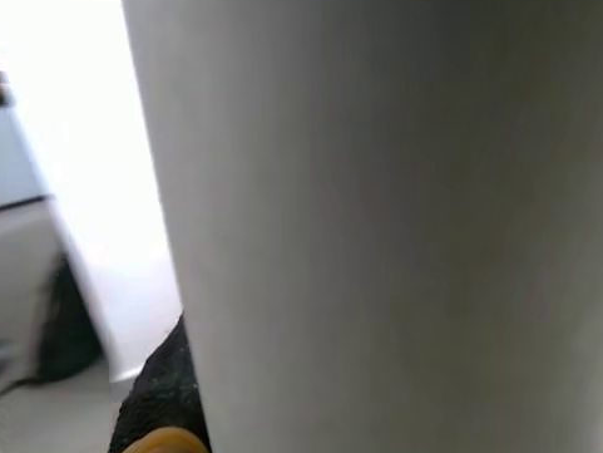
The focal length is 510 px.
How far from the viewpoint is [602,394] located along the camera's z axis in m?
0.05

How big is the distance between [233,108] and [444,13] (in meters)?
0.02

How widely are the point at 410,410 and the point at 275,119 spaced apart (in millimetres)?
32

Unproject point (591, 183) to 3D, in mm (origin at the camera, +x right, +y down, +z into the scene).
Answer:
(24, -4, 42)

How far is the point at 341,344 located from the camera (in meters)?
0.05

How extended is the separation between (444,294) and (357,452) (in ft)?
0.07

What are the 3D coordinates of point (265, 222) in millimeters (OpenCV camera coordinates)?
(-3, 0, 48)

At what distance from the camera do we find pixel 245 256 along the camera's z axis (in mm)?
51

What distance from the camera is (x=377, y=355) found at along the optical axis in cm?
5.0

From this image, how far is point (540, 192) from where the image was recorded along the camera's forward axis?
0.136ft

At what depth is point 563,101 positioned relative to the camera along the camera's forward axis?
3.9cm

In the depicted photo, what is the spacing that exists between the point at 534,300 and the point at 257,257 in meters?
0.03

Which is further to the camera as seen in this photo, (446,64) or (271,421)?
(271,421)

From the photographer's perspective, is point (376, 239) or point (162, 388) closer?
point (376, 239)

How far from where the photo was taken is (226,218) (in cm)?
5.1

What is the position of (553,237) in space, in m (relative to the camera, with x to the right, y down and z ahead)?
(0.022, 0.001, 0.043)

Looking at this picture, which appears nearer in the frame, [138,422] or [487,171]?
[487,171]

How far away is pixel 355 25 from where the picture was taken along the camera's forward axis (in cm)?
3.8

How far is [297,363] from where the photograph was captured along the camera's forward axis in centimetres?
5.3

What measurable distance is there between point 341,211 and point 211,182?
0.01 metres
